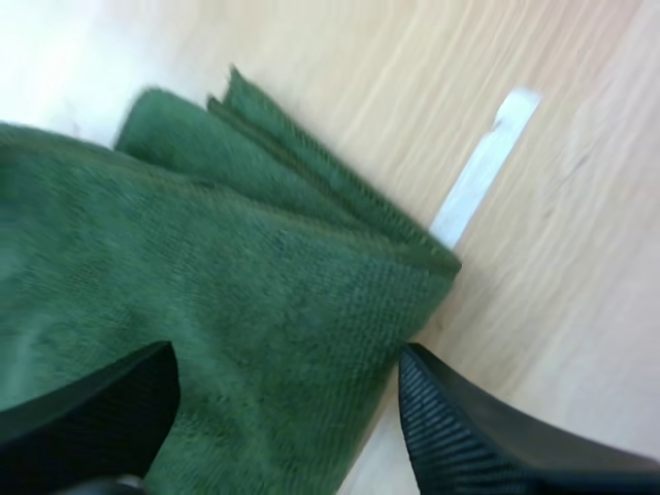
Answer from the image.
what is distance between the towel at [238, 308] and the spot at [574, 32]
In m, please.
around 0.134 meters

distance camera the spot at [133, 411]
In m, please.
around 0.092 meters

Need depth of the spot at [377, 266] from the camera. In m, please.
around 0.114 meters

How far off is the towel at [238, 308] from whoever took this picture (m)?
around 0.132 meters

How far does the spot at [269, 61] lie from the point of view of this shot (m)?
around 0.151 meters

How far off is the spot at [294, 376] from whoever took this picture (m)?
around 0.126 meters

